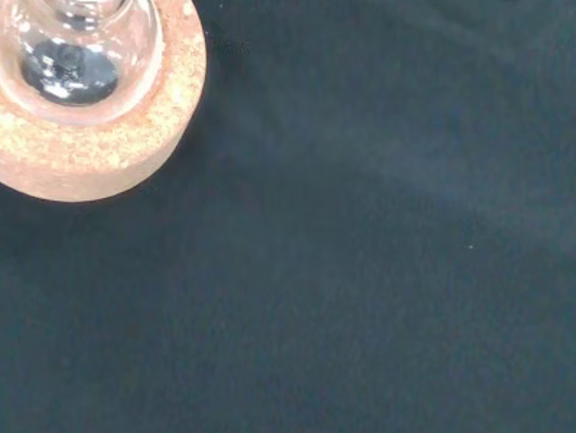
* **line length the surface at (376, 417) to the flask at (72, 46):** 0.15 meters.
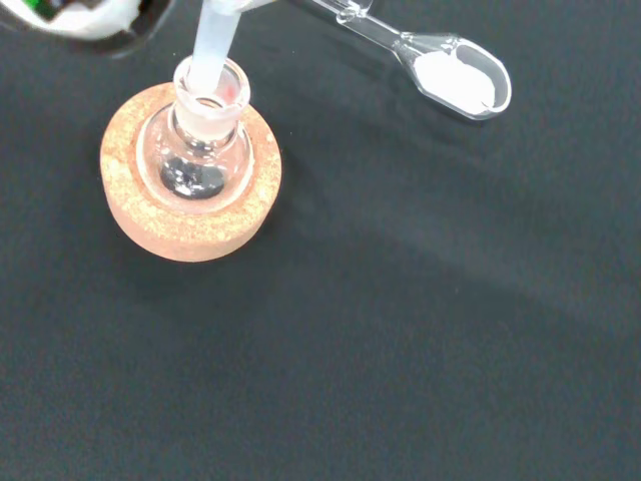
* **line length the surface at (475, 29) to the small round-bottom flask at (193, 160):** 0.21 meters.
